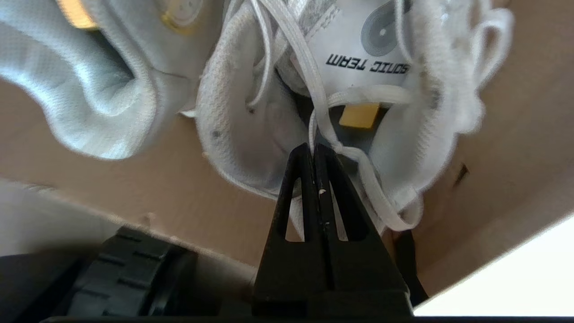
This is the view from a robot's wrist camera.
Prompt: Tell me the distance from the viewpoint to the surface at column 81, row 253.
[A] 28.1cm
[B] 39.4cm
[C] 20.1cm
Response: B

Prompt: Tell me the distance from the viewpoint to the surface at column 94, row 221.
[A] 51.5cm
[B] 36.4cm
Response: B

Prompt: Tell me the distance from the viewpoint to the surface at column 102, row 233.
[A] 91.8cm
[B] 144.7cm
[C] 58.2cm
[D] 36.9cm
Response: D

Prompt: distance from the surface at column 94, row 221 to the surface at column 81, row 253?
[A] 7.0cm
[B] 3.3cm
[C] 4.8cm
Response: A

